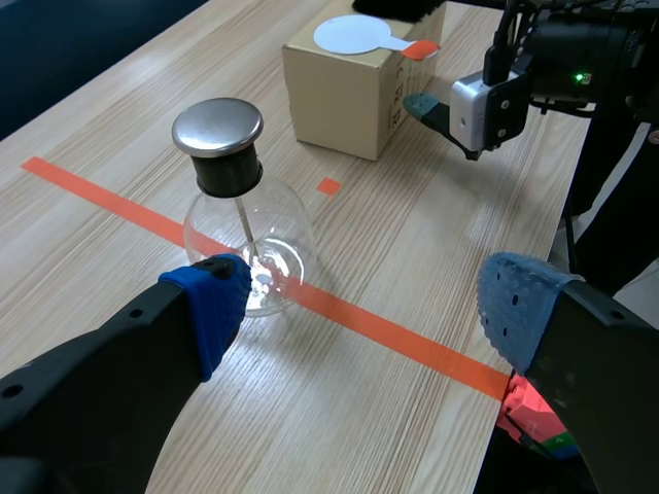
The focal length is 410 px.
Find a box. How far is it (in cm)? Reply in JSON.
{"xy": [344, 97], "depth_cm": 36.7}
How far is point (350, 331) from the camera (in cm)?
30.9
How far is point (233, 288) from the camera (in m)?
0.114
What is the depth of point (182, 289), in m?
0.095
